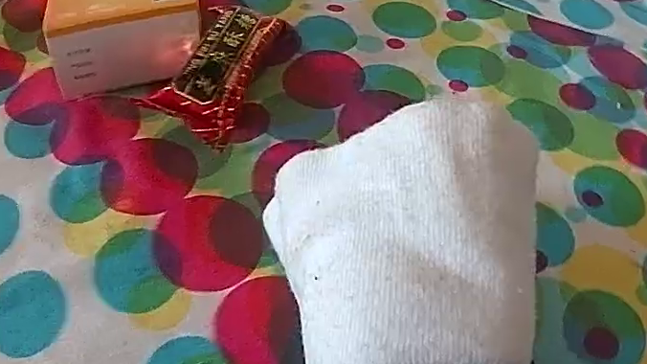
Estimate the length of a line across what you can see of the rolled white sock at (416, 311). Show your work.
Physical span: about 4.0 cm
Endpoints: (298, 309), (534, 314)
Span in the image = sqrt((534 - 298)^2 + (314 - 309)^2) = 236 px
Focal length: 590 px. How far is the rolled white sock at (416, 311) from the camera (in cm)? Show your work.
Distance from the camera = focal length * physical span / span in the image = 590 * 4.0 / 236 = 10.0 cm
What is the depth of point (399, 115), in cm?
10.6
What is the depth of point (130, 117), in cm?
17.0
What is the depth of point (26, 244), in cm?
13.6
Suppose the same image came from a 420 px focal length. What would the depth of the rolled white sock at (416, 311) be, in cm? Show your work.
Distance from the camera = focal length * physical span / span in the image = 420 * 4.0 / 236 = 7.1 cm
